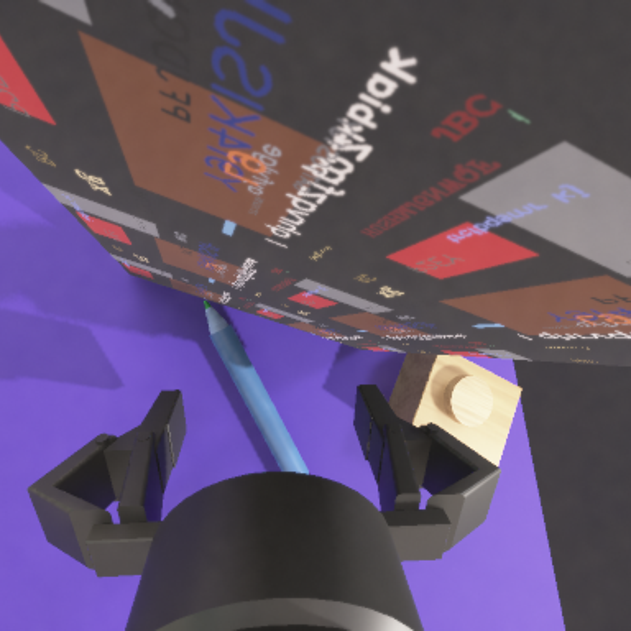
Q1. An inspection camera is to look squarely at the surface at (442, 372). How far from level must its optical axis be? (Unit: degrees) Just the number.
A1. 89

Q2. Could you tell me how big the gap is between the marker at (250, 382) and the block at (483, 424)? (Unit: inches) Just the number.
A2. 2.1

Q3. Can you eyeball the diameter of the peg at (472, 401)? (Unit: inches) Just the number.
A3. 1.1

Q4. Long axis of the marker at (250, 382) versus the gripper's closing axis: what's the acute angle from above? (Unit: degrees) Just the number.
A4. 63

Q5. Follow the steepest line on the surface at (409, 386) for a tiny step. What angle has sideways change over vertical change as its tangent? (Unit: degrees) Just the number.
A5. 0

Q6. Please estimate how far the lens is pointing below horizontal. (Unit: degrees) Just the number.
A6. 70

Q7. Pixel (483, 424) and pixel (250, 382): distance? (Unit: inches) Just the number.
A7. 5.5

